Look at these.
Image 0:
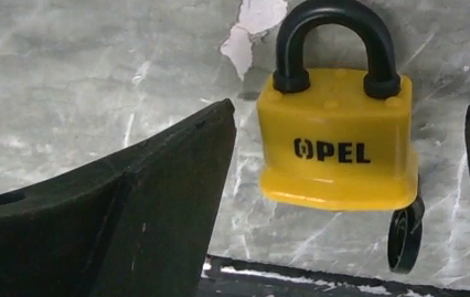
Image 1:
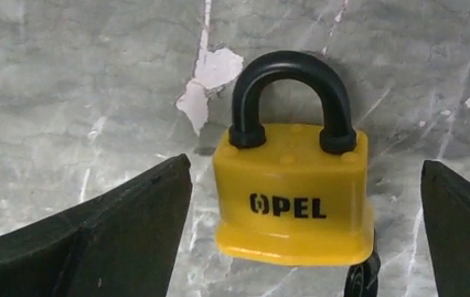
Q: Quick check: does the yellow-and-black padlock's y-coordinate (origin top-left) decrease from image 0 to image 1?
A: no
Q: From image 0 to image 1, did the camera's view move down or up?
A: up
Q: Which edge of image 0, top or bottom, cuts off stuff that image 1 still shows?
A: top
